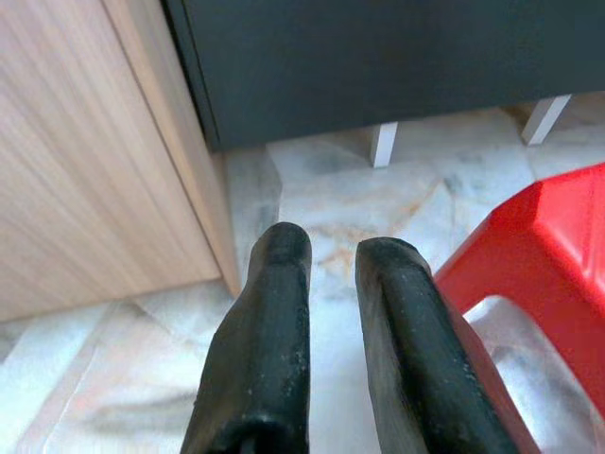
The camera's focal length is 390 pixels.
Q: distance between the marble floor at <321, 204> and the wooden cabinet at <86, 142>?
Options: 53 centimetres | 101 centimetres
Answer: 53 centimetres
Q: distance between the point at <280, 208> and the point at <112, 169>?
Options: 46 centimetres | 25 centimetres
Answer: 46 centimetres
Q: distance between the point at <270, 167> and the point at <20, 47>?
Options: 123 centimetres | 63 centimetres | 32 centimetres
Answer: 63 centimetres
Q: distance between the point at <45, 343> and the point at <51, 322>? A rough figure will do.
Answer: 4 centimetres.
